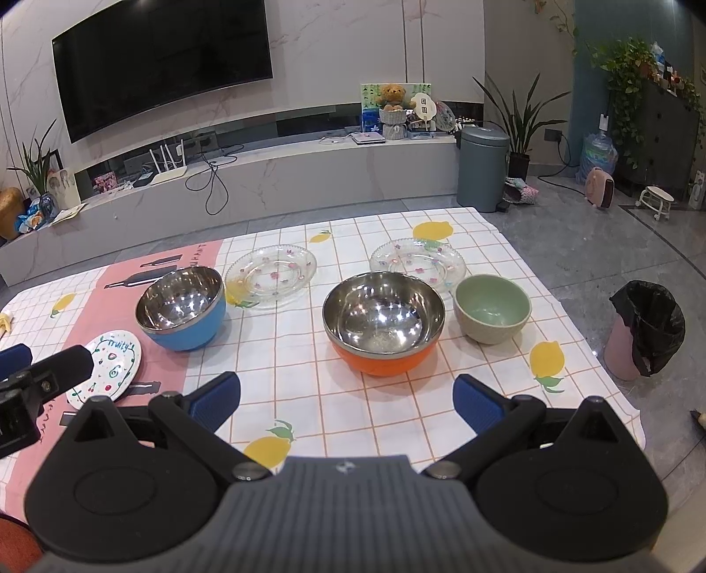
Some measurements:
- For this image, is the surface at (x=422, y=551) less than 7.1 centimetres away from the camera? Answer yes or no.
- Yes
- In this photo, does the surface at (x=287, y=220) lie less than 300 centimetres from the point the shot was taken from? Answer yes or no.
- Yes
- How far off is the surface at (x=403, y=287) from whoever took this picture (centimeters)?
- 37.1 centimetres
- Which one is closer up, the surface at (x=379, y=313) or the surface at (x=546, y=428)?
- The surface at (x=546, y=428)
- I want to know how far the surface at (x=546, y=428) is from the surface at (x=577, y=165). [centimeters]
- 255.0 centimetres
- If you measured straight from the surface at (x=422, y=551) to the surface at (x=379, y=313) with a ruler, what would you get (centimeters)?
- 33.2 centimetres
